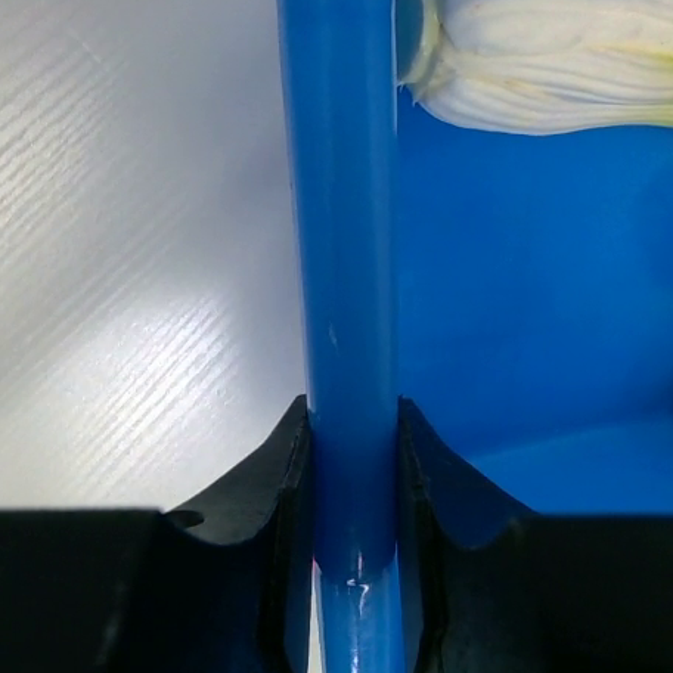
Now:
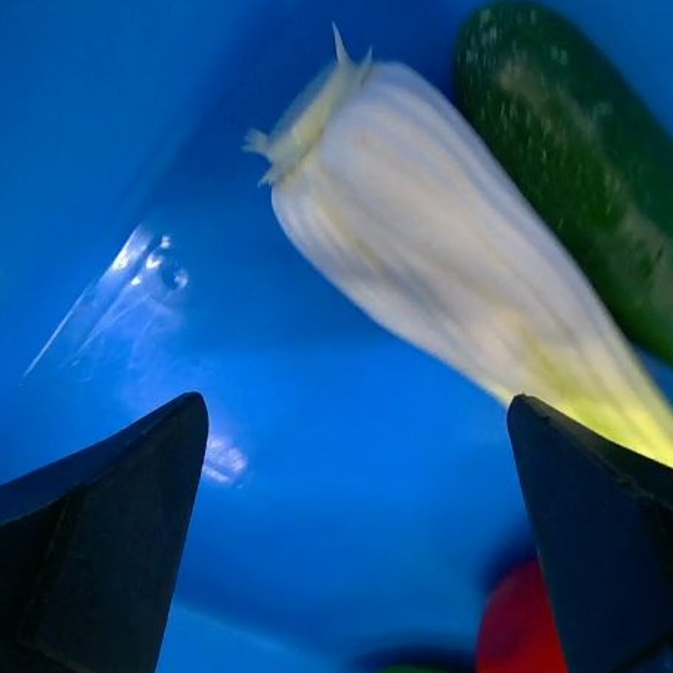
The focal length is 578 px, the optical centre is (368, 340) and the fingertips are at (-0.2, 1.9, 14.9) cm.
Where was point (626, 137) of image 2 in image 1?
out of view
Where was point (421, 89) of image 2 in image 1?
out of view
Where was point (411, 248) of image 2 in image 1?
[543, 53]
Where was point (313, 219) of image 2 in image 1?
[472, 91]
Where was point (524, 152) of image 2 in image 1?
out of view
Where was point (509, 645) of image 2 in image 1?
out of view
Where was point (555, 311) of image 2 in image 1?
[663, 15]
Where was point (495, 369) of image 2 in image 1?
[645, 92]
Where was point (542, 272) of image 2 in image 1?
out of view
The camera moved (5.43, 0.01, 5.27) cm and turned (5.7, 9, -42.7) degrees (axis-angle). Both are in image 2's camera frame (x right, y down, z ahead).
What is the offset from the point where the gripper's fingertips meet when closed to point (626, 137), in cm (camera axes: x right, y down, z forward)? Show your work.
In image 1: out of view, so can't triangulate
Depth by eye ≈ 14.7 cm
Right of the camera = (x − centre x) × depth / focal length = (626 − 368) × 14.7 / 578 = 6.6 cm
Down from the camera = (y − centre y) × depth / focal length = (137 − 340) × 14.7 / 578 = -5.2 cm
Offset = (right, down, depth) − fingertips = (6.6, -5.2, 14.7) − (-0.2, 1.9, 14.9) = (6.8, -7.1, -0.2) cm
Between the fingers? no
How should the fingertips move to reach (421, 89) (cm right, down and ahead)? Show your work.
In image 1: out of view, so can't triangulate
Depth by eye ≈ 13.3 cm
Right of the camera = (x − centre x) × depth / focal length = (421 − 368) × 13.3 / 578 = 1.2 cm
Down from the camera = (y − centre y) × depth / focal length = (89 − 340) × 13.3 / 578 = -5.8 cm
Offset = (right, down, depth) − fingertips = (1.2, -5.8, 13.3) − (-0.2, 1.9, 14.9) = (1.4, -7.7, -1.6) cm
Between the fingers? no
